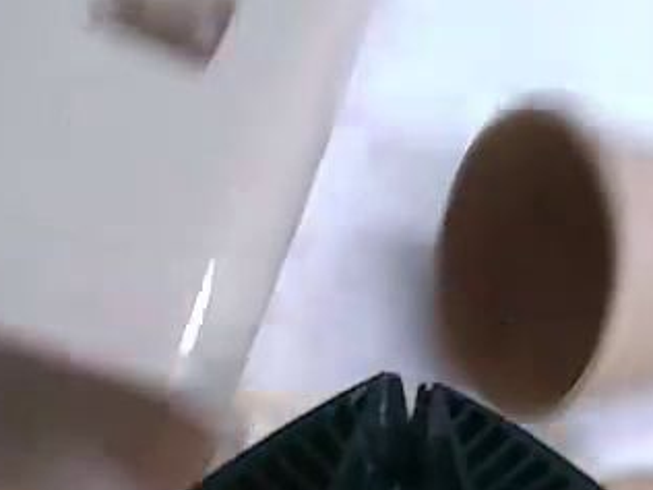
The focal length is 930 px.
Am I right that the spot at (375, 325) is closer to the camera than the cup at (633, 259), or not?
no
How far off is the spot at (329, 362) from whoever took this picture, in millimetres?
approximately 232mm
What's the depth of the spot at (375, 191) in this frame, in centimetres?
approximately 25.7cm
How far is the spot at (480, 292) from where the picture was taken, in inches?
approximately 9.5in
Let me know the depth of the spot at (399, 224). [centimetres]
approximately 25.5cm
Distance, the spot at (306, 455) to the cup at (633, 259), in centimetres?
approximately 8.9cm
